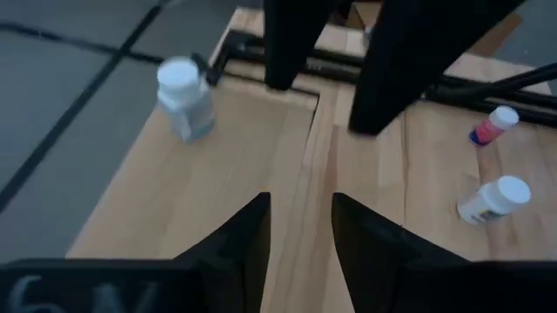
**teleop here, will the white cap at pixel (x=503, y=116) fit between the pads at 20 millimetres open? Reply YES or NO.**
NO

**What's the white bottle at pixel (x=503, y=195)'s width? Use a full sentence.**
The width of the white bottle at pixel (x=503, y=195) is 49 millimetres.

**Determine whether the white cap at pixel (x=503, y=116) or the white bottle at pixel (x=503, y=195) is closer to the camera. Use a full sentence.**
Between the white cap at pixel (x=503, y=116) and the white bottle at pixel (x=503, y=195), the one closer to the camera is the white bottle.

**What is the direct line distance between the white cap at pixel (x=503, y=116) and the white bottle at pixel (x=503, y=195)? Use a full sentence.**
The distance of the white cap at pixel (x=503, y=116) from the white bottle at pixel (x=503, y=195) is about 174 millimetres.

